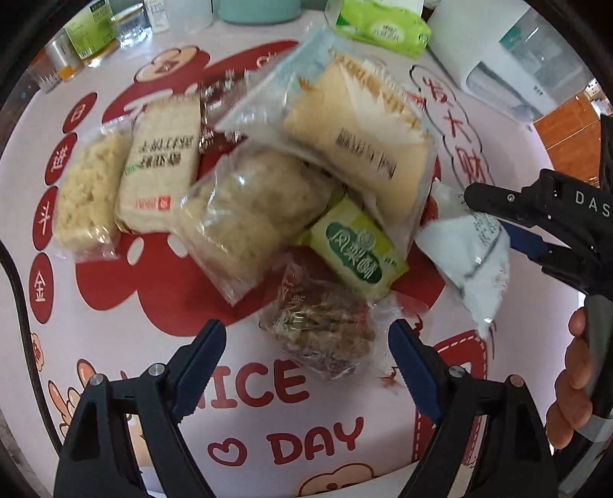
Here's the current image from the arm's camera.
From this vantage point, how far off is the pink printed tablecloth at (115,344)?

11.7 cm

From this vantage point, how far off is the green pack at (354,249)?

13.6 cm

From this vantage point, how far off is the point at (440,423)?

4.8 cm

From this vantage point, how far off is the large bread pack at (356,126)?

11.8 cm

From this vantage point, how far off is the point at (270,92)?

10.6 cm

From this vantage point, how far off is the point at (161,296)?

12.9 cm

